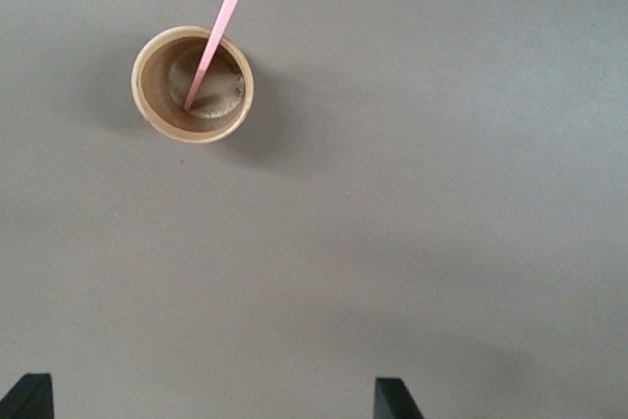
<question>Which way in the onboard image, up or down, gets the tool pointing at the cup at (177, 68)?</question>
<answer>up</answer>
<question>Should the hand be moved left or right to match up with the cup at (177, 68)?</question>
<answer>left</answer>
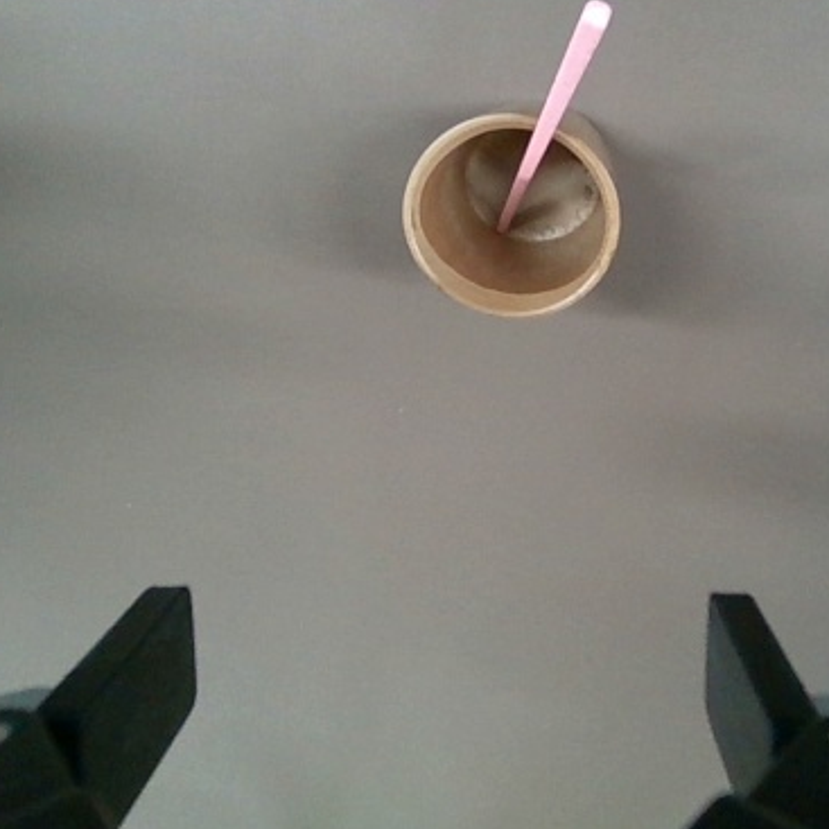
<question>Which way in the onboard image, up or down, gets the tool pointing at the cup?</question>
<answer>up</answer>
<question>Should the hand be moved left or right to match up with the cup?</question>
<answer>right</answer>
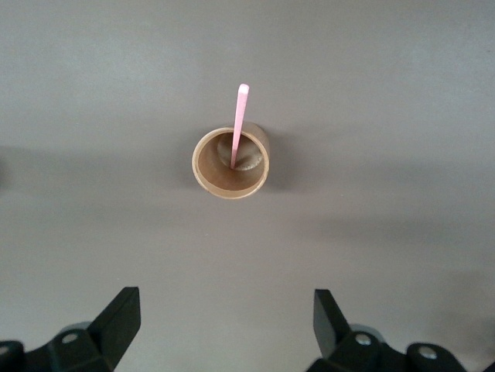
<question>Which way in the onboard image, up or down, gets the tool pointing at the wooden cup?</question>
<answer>up</answer>
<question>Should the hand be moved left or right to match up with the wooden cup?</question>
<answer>left</answer>
